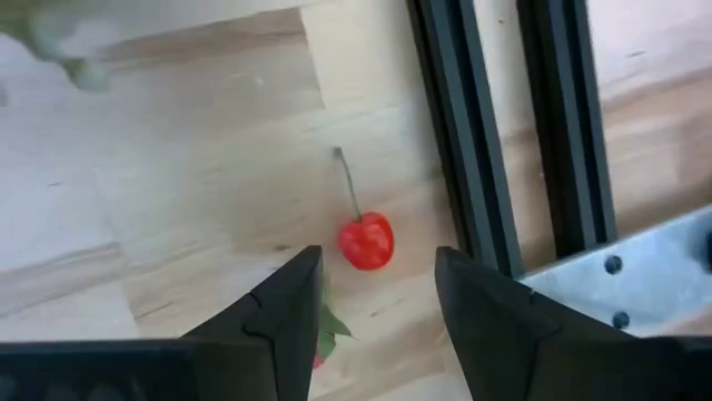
Is the spot at (210, 145) nearer the camera than the spot at (495, 79) is? Answer yes or no.
Answer:
yes
Where along the depth axis is the spot at (36, 69), counting from the camera?
Answer:
The spot at (36, 69) sits about 137 mm away.
Need depth of the spot at (648, 285) from the camera.
Answer:
Estimated at 182 mm.
which is deeper the spot at (120, 343) or the spot at (289, 247)
Answer:
It would be the spot at (289, 247).
